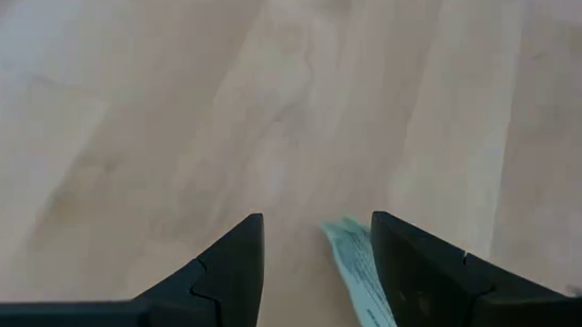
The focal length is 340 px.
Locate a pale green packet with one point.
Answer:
(360, 277)

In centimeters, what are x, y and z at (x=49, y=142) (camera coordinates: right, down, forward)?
(-11.8, -1.0, 16.3)

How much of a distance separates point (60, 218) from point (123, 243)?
3.2 cm

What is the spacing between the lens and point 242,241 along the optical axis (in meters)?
0.083

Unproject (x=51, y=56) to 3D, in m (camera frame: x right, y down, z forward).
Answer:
(-0.130, -0.058, 0.181)

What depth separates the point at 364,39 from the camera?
190 millimetres

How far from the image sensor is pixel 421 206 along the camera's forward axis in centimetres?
15.5

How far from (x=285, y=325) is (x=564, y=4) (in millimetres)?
236

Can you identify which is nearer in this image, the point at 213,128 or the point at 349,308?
the point at 349,308

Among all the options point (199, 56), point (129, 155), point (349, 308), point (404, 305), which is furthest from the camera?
point (199, 56)

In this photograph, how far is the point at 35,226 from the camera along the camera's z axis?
0.148 meters

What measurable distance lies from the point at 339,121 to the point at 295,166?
0.033 m

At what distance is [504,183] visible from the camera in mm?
160

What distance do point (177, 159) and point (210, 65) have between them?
55 mm

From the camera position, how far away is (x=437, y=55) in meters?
0.187

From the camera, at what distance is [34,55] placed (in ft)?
0.594

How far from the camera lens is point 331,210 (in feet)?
0.505

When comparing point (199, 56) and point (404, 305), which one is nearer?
point (404, 305)
